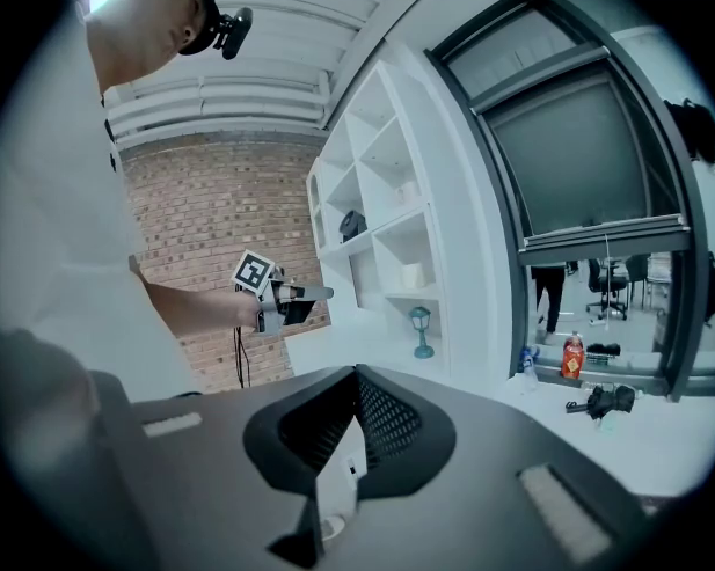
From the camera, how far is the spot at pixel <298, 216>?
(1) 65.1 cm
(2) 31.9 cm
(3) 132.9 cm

(3)

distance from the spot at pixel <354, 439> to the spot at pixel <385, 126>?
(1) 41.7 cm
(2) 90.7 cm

(2)

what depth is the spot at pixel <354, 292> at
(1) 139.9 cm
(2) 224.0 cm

(1)

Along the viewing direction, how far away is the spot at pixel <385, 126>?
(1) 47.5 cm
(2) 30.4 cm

(1)

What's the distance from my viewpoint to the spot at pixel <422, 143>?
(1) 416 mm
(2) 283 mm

(1)

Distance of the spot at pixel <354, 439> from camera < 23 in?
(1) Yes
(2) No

(1)

